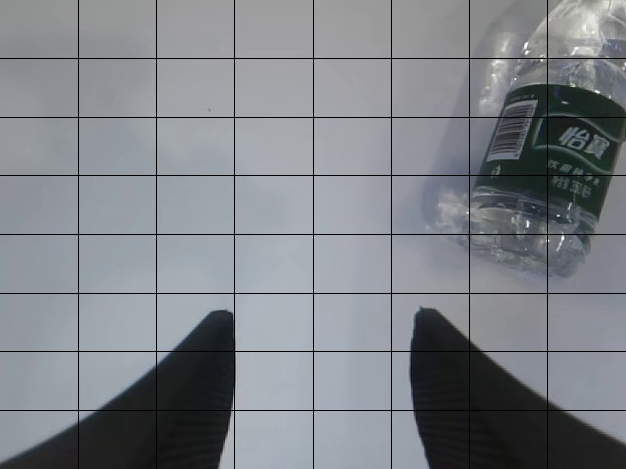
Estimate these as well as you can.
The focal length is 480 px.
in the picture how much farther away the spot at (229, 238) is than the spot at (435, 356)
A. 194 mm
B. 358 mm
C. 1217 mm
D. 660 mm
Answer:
A
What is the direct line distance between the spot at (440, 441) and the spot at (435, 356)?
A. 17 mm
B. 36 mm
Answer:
A
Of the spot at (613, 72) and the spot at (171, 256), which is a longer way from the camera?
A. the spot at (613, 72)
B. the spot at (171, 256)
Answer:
B
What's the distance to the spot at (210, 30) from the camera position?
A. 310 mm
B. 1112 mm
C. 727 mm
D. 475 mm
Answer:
A
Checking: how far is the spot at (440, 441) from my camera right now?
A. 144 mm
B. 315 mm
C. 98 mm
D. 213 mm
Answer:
C
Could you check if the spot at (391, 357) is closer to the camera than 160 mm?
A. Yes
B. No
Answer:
B
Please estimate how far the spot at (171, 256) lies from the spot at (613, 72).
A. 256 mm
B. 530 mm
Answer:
A
